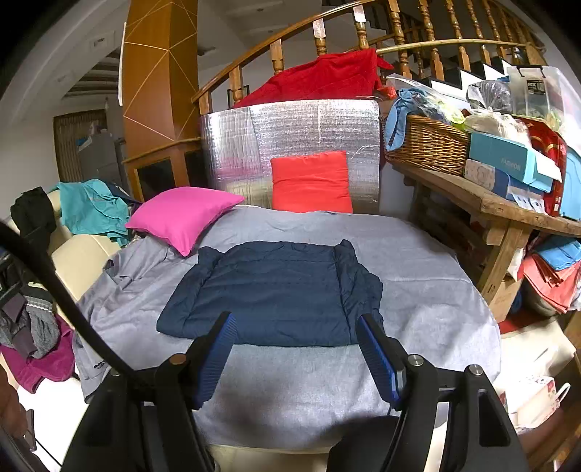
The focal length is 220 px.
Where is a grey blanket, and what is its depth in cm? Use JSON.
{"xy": [275, 397], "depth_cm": 33.4}
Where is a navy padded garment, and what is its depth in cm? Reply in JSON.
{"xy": [287, 294], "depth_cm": 46.2}
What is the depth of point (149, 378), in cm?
6.6
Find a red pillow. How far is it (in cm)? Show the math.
Position in the image: (313, 182)
Opposite edges: (273, 185), (348, 181)
Span in the image = √((348 - 273)² + (185 - 181)²) = 75 px
Physical span ≈ 39.1 cm
Depth = focal length · physical span / span in the image = 220 · 39.1 / 75 = 114.7 cm
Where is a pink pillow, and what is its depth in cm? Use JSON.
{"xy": [176, 215], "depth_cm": 74.7}
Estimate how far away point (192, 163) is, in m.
1.118
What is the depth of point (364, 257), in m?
0.667
